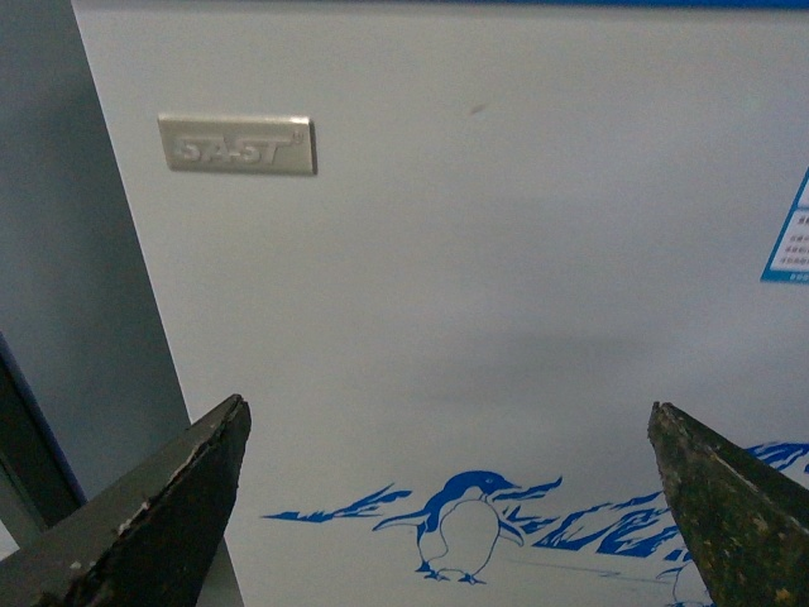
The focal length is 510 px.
(1) left or right for the label sticker seen at <788, 266>
Use a full sentence.
Solution: The lateral correction needed for the label sticker seen at <788, 266> is to the right.
(2) What advance is still needed to bring the fingertips level with the label sticker seen at <788, 266> (cm)? Use a full sentence.
Solution: The approach depth from the fingertips to the label sticker seen at <788, 266> is about 13.9 cm.
